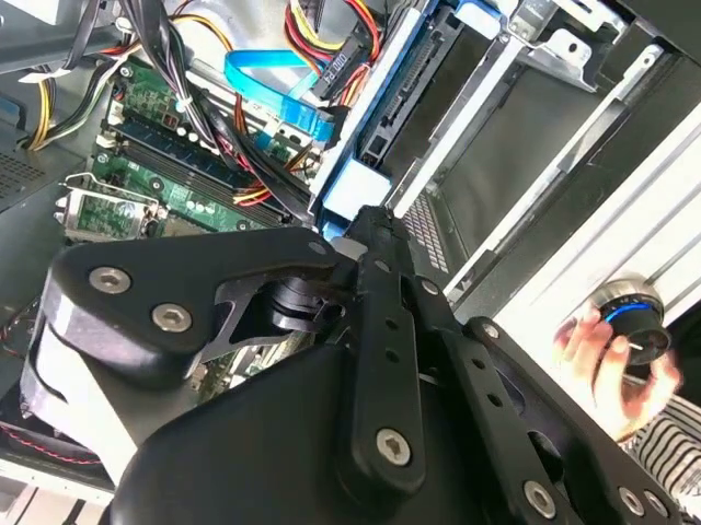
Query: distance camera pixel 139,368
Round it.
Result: about 7 cm
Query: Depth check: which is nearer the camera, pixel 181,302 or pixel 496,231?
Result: pixel 181,302
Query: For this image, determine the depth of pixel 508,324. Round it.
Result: about 43 cm
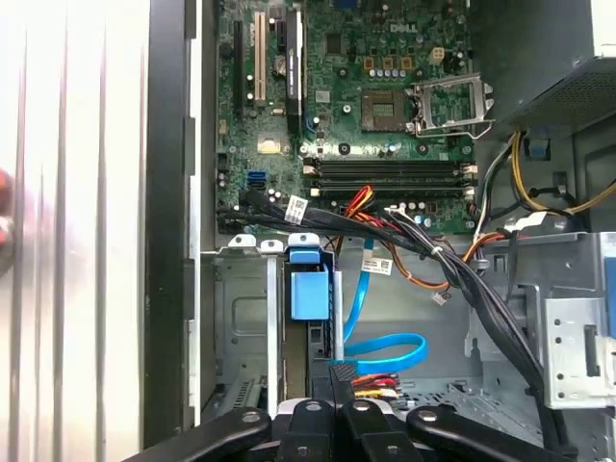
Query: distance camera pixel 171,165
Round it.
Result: about 20 cm
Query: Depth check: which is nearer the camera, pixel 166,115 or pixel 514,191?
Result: pixel 166,115
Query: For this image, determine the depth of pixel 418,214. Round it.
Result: about 36 cm
